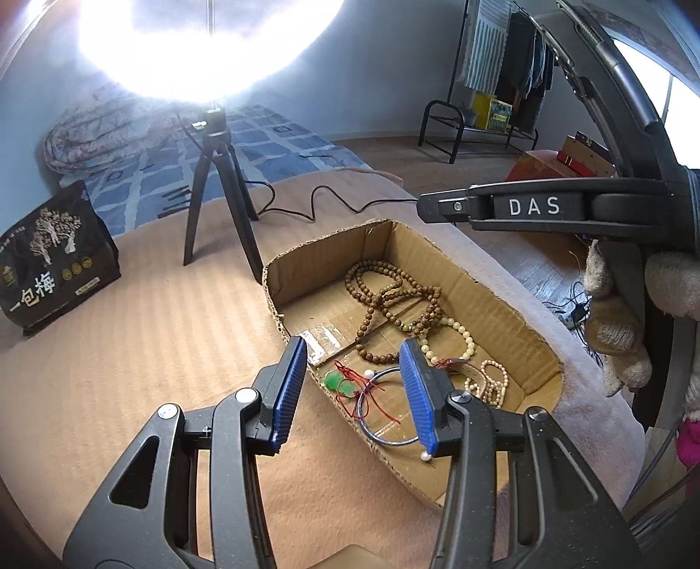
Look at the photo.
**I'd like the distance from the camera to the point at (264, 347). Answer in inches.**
9.7 inches.

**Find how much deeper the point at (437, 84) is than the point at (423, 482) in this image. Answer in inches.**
59.0 inches.

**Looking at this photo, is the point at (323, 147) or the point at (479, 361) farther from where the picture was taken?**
The point at (323, 147).

